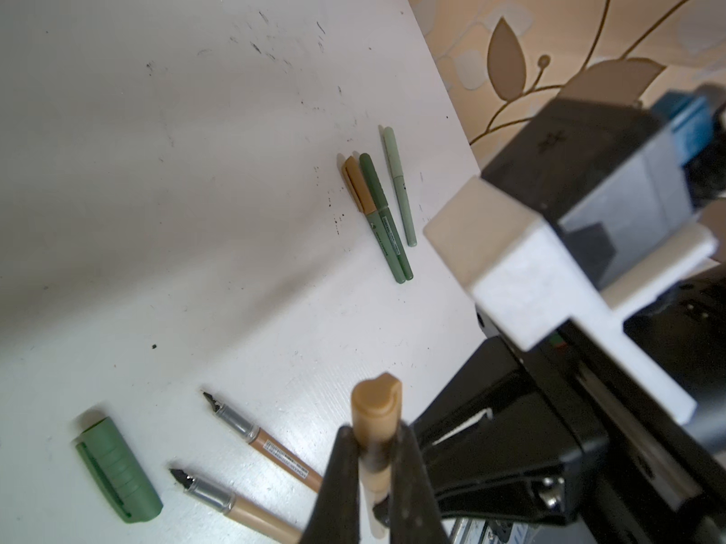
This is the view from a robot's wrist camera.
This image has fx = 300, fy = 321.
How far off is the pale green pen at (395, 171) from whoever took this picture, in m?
0.364 m
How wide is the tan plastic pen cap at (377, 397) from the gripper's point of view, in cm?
1.2 cm
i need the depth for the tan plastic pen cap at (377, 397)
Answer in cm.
7.8 cm
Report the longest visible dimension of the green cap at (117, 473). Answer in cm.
5.6 cm
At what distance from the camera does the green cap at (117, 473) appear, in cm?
16.0 cm
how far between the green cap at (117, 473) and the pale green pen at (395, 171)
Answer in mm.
335 mm
